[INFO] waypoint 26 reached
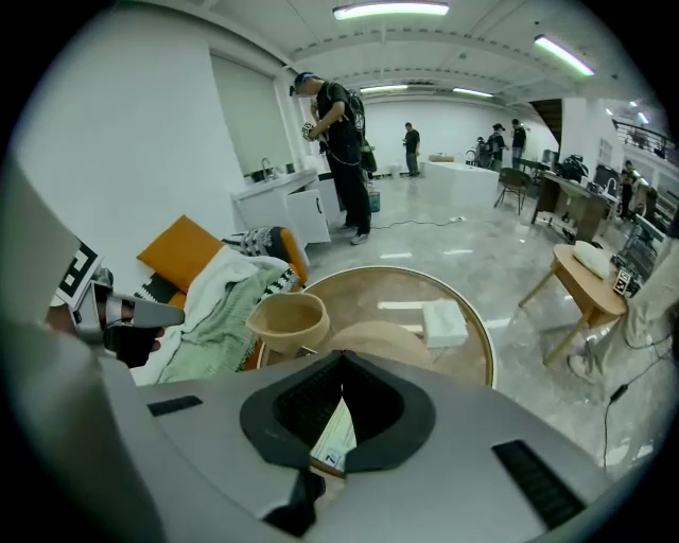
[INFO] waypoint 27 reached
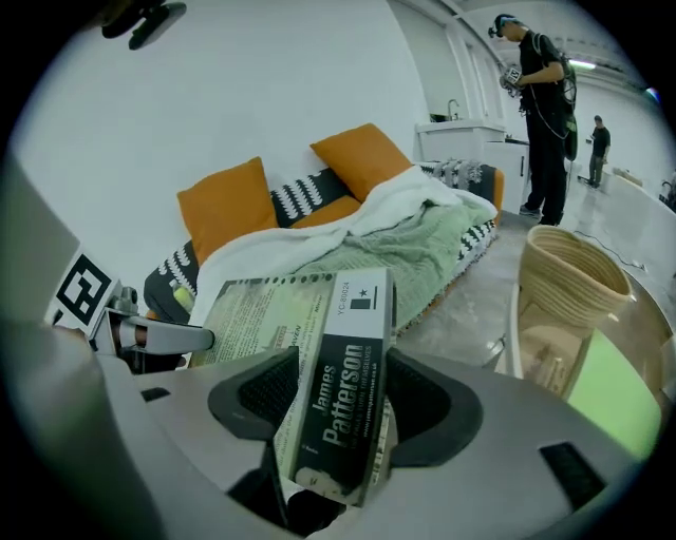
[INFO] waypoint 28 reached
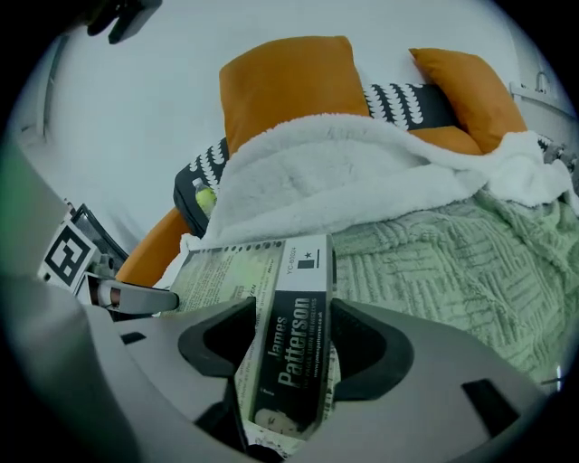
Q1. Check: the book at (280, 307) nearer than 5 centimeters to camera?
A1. No

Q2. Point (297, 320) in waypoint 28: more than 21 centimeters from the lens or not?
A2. No

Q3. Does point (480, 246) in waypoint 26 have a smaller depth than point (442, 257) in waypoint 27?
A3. No

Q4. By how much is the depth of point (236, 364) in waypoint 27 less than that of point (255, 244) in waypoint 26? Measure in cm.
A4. 79 centimeters

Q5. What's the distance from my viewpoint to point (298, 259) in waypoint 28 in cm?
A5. 12 centimeters

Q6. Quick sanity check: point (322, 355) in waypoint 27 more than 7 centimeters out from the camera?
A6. Yes

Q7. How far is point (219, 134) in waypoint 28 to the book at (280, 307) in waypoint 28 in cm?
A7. 58 centimeters

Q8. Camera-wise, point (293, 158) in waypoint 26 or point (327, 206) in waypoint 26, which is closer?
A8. Point (327, 206) in waypoint 26

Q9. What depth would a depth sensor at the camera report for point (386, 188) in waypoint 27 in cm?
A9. 60 centimeters

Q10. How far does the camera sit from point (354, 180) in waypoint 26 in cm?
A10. 140 centimeters

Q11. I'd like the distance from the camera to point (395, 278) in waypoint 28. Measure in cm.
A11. 13 centimeters

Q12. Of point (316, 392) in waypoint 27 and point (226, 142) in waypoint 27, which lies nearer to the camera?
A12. Point (316, 392) in waypoint 27

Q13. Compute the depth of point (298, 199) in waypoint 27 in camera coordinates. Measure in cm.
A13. 69 centimeters

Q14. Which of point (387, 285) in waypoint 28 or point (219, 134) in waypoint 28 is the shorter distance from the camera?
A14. Point (387, 285) in waypoint 28

